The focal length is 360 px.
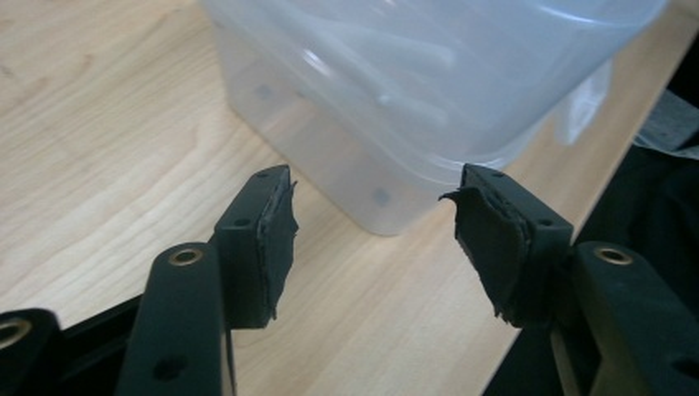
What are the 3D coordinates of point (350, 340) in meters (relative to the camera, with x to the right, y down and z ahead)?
(0.000, 0.087, 0.218)

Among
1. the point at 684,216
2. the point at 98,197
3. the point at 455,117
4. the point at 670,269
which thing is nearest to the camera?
the point at 455,117

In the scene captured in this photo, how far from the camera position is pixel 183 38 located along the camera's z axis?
27.9 centimetres

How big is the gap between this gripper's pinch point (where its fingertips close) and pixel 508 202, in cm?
4.0

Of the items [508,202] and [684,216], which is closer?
[508,202]

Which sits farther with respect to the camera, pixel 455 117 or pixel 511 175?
pixel 511 175

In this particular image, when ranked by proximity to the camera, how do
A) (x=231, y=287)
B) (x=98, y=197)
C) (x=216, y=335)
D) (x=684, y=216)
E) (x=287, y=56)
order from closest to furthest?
(x=216, y=335)
(x=231, y=287)
(x=287, y=56)
(x=98, y=197)
(x=684, y=216)

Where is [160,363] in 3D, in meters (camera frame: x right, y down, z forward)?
(-0.026, 0.023, 0.050)

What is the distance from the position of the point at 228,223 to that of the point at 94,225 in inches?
7.48

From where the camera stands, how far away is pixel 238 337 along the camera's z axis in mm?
209

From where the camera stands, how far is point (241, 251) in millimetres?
78

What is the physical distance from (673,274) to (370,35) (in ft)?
0.945

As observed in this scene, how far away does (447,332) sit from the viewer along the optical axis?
0.754 ft

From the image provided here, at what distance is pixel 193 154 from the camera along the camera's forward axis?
0.245 meters

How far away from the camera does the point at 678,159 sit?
38.1cm

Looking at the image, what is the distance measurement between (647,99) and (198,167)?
0.414 metres

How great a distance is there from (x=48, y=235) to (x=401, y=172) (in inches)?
8.33

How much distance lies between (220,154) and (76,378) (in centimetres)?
20.2

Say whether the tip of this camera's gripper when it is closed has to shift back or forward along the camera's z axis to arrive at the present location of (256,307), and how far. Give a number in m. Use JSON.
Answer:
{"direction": "back", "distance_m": 0.032}

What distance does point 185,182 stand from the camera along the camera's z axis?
237mm

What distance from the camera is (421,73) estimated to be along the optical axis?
134mm

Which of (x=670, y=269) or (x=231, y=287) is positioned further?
(x=670, y=269)

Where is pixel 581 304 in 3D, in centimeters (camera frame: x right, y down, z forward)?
(4.3, 2.0, 6.6)

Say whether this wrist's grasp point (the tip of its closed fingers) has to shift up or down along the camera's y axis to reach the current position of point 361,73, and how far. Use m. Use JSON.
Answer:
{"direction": "up", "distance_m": 0.057}

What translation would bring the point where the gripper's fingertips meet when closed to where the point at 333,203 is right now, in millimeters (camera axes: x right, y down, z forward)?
(-21, -4, 136)

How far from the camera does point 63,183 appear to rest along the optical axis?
0.732ft

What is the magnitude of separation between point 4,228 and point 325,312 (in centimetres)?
19.5
